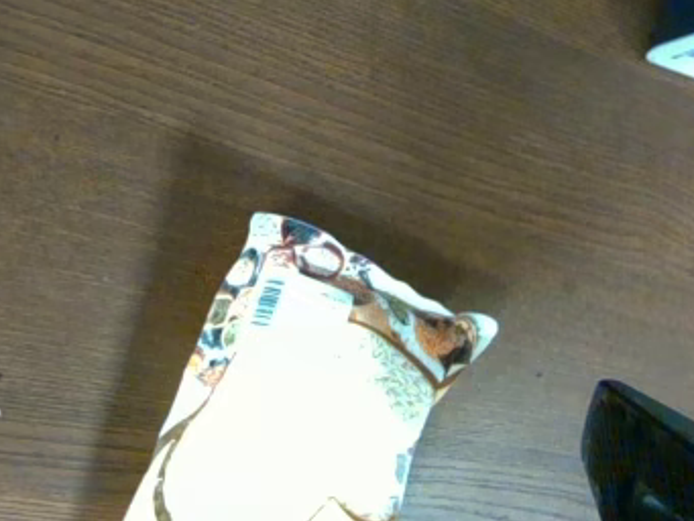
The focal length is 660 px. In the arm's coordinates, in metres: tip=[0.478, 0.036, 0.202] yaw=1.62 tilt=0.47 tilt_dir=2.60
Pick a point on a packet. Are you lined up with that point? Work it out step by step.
Packet: pixel (330, 353)
Where the gripper would land: (132, 229)
Gap right in the image: about 0.088 m
Gap up in the image: about -0.057 m
Image right, in the arm's axes = (cos(yaw), sin(yaw)) = (cos(1.62), sin(1.62)) = (-0.049, 0.999)
Image up, in the arm's axes = (-sin(yaw), cos(yaw)) = (-0.999, -0.049)
Move = gap right * image right + gap up * image up = 0.088 * (-0.049, 0.999) + (-0.057) * (-0.999, -0.049) = (0.053, 0.091) m
New position = tip + move = (0.478, 0.036) + (0.053, 0.091) = (0.531, 0.127) m
Distance to move = sqrt(0.053^2 + 0.091^2) = 0.105 m
Lined up (within 0.02 m)? 0.105 >= 0.02, so no
